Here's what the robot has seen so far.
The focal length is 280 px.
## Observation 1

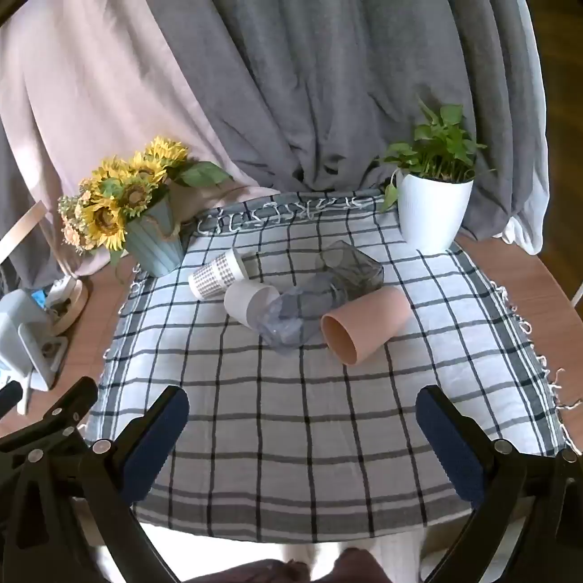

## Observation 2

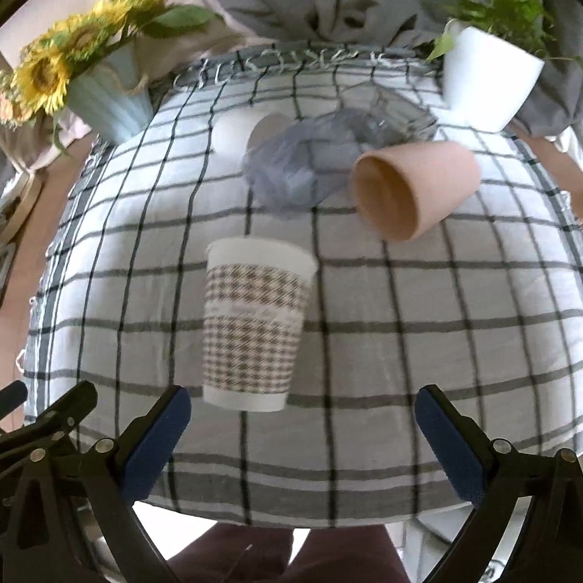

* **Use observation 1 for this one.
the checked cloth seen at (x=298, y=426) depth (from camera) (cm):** 30.8
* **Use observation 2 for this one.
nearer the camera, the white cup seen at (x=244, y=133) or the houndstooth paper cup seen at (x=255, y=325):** houndstooth paper cup
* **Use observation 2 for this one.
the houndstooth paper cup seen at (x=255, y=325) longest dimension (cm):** 9.6
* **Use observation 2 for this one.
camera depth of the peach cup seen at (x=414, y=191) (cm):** 15.3
